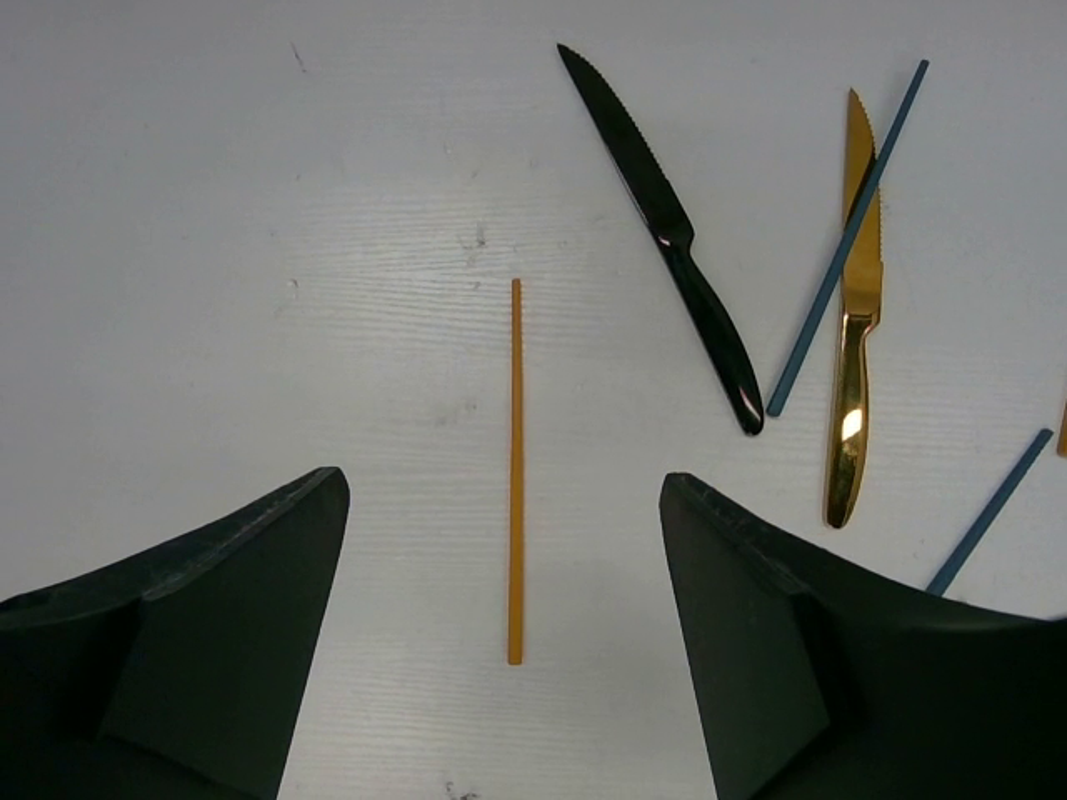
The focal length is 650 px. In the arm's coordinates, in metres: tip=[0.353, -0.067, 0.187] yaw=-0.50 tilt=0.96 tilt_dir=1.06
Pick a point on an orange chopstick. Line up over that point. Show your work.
Orange chopstick: at (515, 472)
Going straight down, the gripper lands at: (514, 470)
Gap right in the image ≈ 0.000 m
Gap up in the image ≈ -0.001 m
Image right, in the arm's axes = (cos(yaw), sin(yaw)) = (cos(-0.50), sin(-0.50)) = (0.878, -0.479)
Image up, in the arm's axes = (-sin(yaw), cos(yaw)) = (0.479, 0.878)
Move = gap right * image right + gap up * image up = 0.000 * (0.878, -0.479) + (-0.001) * (0.479, 0.878) = (0.000, -0.001) m
Goal = tip + move = (0.353, -0.067) + (0.000, -0.001) = (0.353, -0.068) m
Length of the move = sqrt(0.000^2 + (-0.001)^2) = 0.001 m
Lined up before the move (within 0.02 m)? 0.001 < 0.02, so yes
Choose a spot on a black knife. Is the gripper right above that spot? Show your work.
Black knife: at (664, 217)
Going straight down, the gripper lands at: (514, 470)
Gap right in the image ≈ 0.073 m
Gap up in the image ≈ 0.123 m
Image right, in the arm's axes = (cos(yaw), sin(yaw)) = (cos(-0.50), sin(-0.50)) = (0.878, -0.479)
Image up, in the arm's axes = (-sin(yaw), cos(yaw)) = (0.479, 0.878)
Move = gap right * image right + gap up * image up = 0.073 * (0.878, -0.479) + 0.123 * (0.479, 0.878) = (0.123, 0.073) m
Goal = tip + move = (0.353, -0.067) + (0.123, 0.073) = (0.476, 0.006) m
Length of the move = sqrt(0.123^2 + 0.073^2) = 0.143 m
Lined up (within 0.02 m)? 0.143 >= 0.02, so no
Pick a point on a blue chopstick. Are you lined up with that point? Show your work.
Blue chopstick: at (846, 242)
Going straight down, the gripper lands at: (514, 470)
Gap right in the image ≈ 0.162 m
Gap up in the image ≈ 0.112 m
Image right, in the arm's axes = (cos(yaw), sin(yaw)) = (cos(-0.50), sin(-0.50)) = (0.878, -0.479)
Image up, in the arm's axes = (-sin(yaw), cos(yaw)) = (0.479, 0.878)
Move = gap right * image right + gap up * image up = 0.162 * (0.878, -0.479) + 0.112 * (0.479, 0.878) = (0.196, 0.021) m
Goal = tip + move = (0.353, -0.067) + (0.196, 0.021) = (0.549, -0.046) m
Length of the move = sqrt(0.196^2 + 0.021^2) = 0.197 m
Lined up (within 0.02 m)? 0.197 >= 0.02, so no
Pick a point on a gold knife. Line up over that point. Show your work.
Gold knife: at (856, 317)
Going straight down, the gripper lands at: (514, 470)
Gap right in the image ≈ 0.167 m
Gap up in the image ≈ 0.074 m
Image right, in the arm's axes = (cos(yaw), sin(yaw)) = (cos(-0.50), sin(-0.50)) = (0.878, -0.479)
Image up, in the arm's axes = (-sin(yaw), cos(yaw)) = (0.479, 0.878)
Move = gap right * image right + gap up * image up = 0.167 * (0.878, -0.479) + 0.074 * (0.479, 0.878) = (0.182, -0.015) m
Goal = tip + move = (0.353, -0.067) + (0.182, -0.015) = (0.535, -0.082) m
Length of the move = sqrt(0.182^2 + (-0.015)^2) = 0.183 m
Lined up before the move (within 0.02 m)? 0.183 >= 0.02, so no
